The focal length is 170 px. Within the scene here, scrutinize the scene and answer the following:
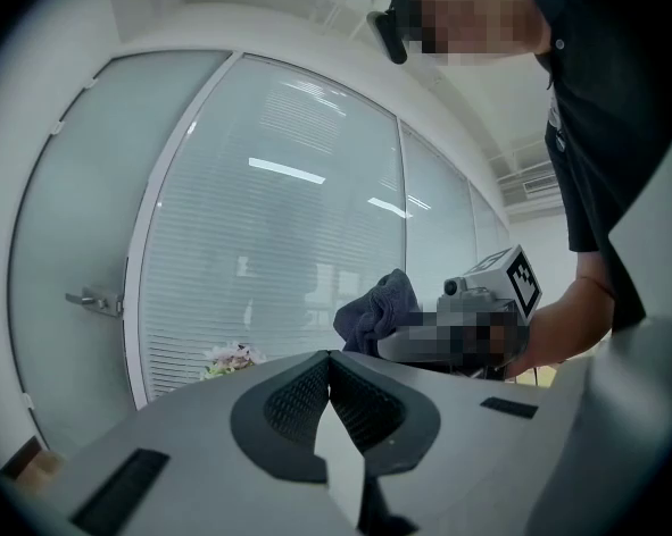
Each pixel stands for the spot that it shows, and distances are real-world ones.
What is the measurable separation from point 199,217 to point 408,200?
99.1 cm

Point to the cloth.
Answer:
(373, 312)

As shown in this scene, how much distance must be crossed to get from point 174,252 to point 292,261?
396mm

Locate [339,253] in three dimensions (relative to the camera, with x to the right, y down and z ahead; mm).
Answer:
(14, -57, 683)

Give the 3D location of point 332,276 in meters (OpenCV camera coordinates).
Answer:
(-0.013, 0.033, 0.664)

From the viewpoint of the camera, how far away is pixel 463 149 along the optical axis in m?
1.49

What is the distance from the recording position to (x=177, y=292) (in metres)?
0.41

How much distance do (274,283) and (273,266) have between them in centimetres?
5.9

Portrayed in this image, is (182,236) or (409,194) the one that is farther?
(409,194)

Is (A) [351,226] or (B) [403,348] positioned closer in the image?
(B) [403,348]

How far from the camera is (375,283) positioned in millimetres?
760

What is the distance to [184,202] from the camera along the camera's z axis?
1.401ft

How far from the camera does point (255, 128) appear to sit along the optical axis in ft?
1.76

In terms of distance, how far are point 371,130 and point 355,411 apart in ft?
3.81

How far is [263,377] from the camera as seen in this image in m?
0.07

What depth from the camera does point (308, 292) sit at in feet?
2.02

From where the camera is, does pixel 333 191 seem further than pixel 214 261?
Yes

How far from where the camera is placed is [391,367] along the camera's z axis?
3.23 inches
